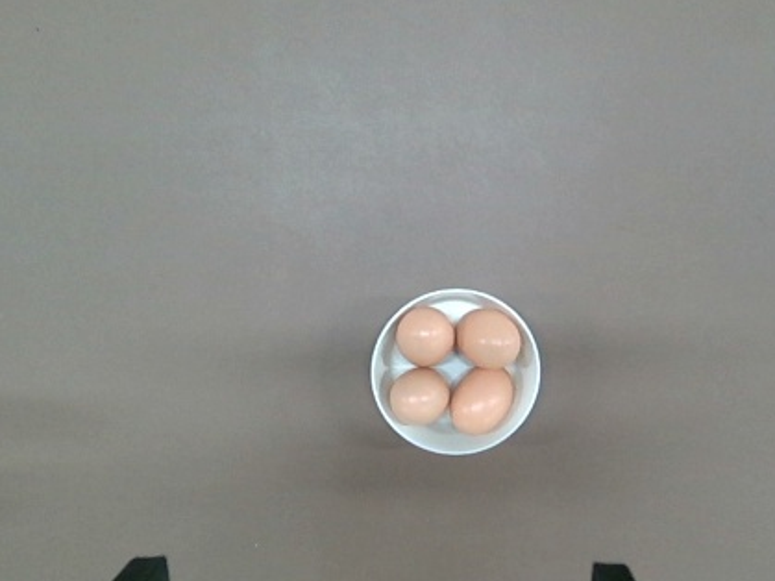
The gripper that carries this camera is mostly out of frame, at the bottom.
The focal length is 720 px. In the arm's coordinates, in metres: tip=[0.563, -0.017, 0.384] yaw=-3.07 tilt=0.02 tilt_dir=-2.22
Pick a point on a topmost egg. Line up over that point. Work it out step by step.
Topmost egg: at (422, 332)
Going straight down, the gripper lands at: (407, 354)
Error right in the picture: about 0.011 m
Error up in the picture: about 0.016 m
Picture right, in the arm's axes = (cos(yaw), sin(yaw)) = (cos(-3.07), sin(-3.07)) = (-0.997, -0.072)
Picture up, in the arm's axes = (-sin(yaw), cos(yaw)) = (0.072, -0.997)
Move = error right * picture right + error up * picture up = 0.011 * (-0.997, -0.072) + 0.016 * (0.072, -0.997) = (-0.010, -0.017) m
Target = tip + move = (0.563, -0.017) + (-0.010, -0.017) = (0.553, -0.034) m
Length of the move = sqrt((-0.010)^2 + (-0.017)^2) = 0.01972 m
Lined up already (within 0.02 m)? 0.01972 < 0.02, so yes
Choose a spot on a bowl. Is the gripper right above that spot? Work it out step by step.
Bowl: at (439, 435)
Going straight down, the gripper lands at: (407, 354)
Error right in the picture: about 0.023 m
Error up in the picture: about -0.062 m
Picture right, in the arm's axes = (cos(yaw), sin(yaw)) = (cos(-3.07), sin(-3.07)) = (-0.997, -0.072)
Picture up, in the arm's axes = (-sin(yaw), cos(yaw)) = (0.072, -0.997)
Move = error right * picture right + error up * picture up = 0.023 * (-0.997, -0.072) + (-0.062) * (0.072, -0.997) = (-0.027, 0.060) m
Target = tip + move = (0.563, -0.017) + (-0.027, 0.060) = (0.536, 0.043) m
Length of the move = sqrt((-0.027)^2 + 0.060^2) = 0.066 m
Lined up (within 0.02 m)? 0.066 >= 0.02, so no
